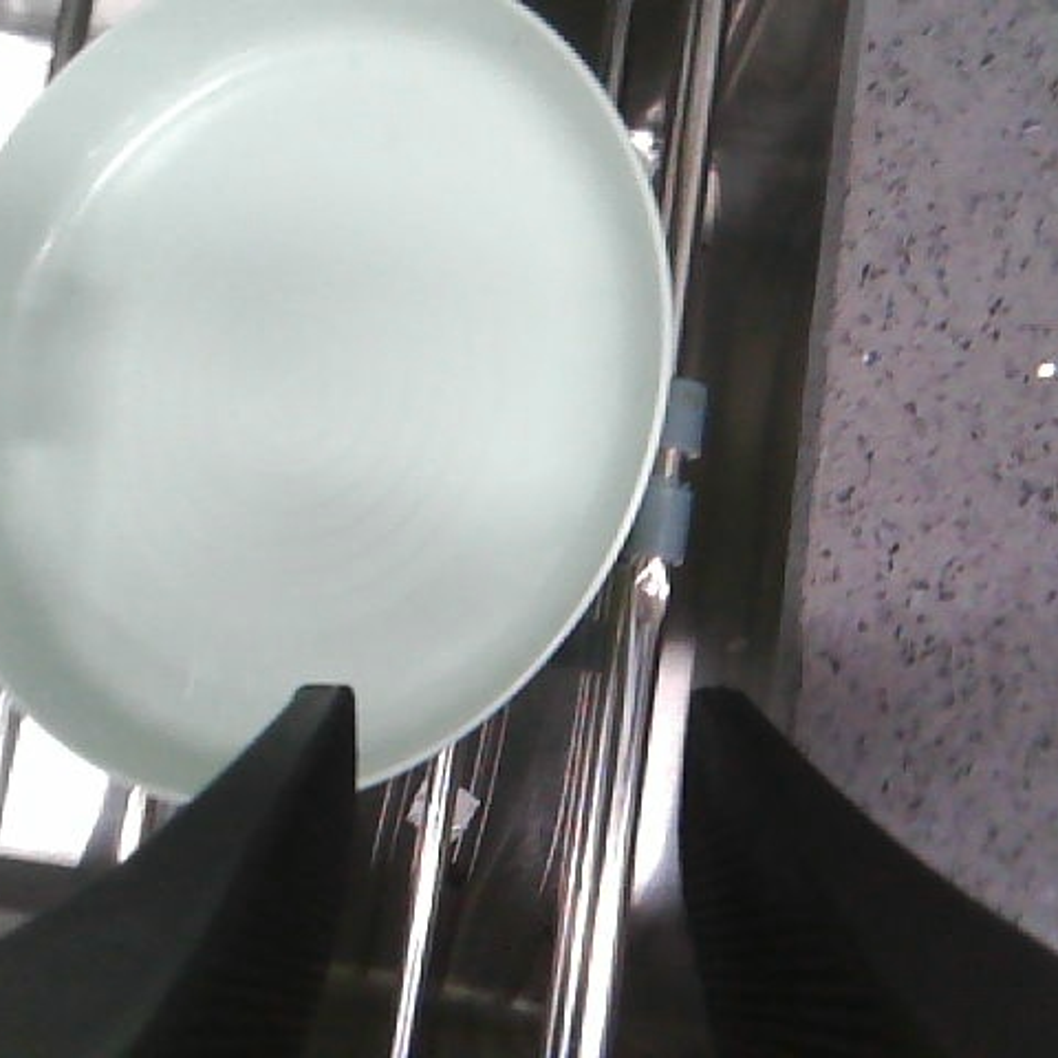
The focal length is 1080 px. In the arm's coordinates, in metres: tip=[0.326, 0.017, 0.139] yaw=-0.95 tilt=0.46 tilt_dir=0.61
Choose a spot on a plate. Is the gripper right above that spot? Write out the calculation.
Plate: pixel (287, 397)
Where the gripper would land: (513, 694)
Offset right in the picture ≈ -0.053 m
Offset up in the picture ≈ 0.064 m
Picture right, in the arm's axes = (cos(yaw), sin(yaw)) = (cos(-0.95), sin(-0.95)) = (0.582, -0.813)
Picture up, in the arm's axes = (-sin(yaw), cos(yaw)) = (0.813, 0.582)
Move = offset right * picture right + offset up * picture up = -0.053 * (0.582, -0.813) + 0.064 * (0.813, 0.582) = (0.021, 0.080) m
Goal = tip + move = (0.326, 0.017) + (0.021, 0.080) = (0.347, 0.097) m
Length of the move = sqrt(0.021^2 + 0.080^2) = 0.083 m
Lined up (within 0.02 m)? 0.083 >= 0.02, so no
